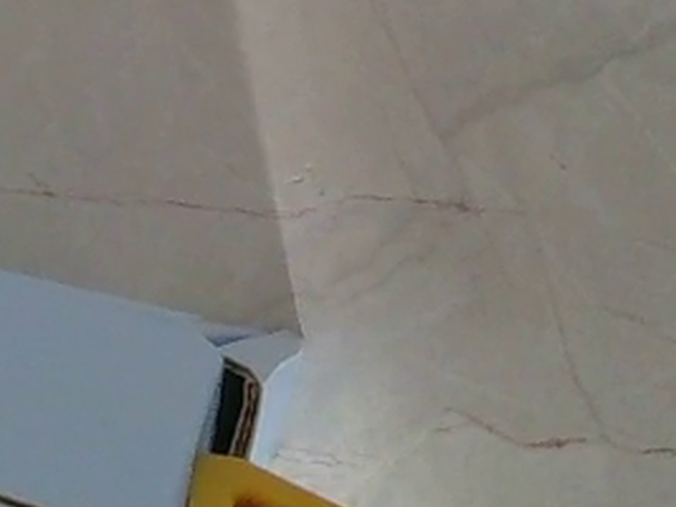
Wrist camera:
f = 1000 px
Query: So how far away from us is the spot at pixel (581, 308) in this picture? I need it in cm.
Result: About 23.1 centimetres
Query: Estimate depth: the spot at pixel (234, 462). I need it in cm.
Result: About 9.1 centimetres
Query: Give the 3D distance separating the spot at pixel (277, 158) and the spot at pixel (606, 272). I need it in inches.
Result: About 3.0 inches
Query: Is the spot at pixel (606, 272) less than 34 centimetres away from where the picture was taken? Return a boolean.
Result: True
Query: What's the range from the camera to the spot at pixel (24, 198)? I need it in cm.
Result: About 23.1 centimetres
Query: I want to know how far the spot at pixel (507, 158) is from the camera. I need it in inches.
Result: About 9.2 inches
